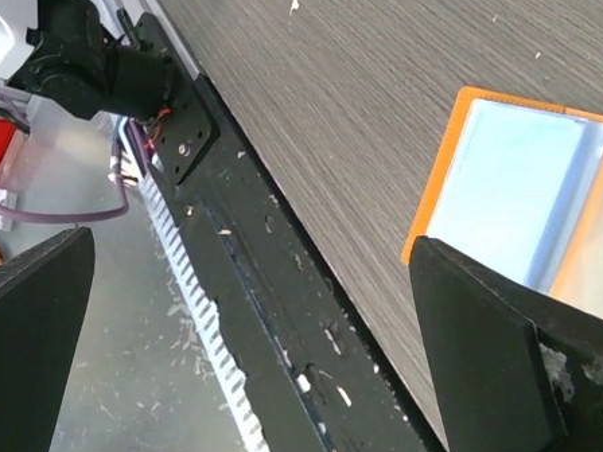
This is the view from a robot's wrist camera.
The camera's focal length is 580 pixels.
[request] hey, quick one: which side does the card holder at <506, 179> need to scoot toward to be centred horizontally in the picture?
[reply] Left.
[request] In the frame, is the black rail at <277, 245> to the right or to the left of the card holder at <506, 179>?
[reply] Left.
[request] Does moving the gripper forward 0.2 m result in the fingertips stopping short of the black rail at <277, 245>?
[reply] No.
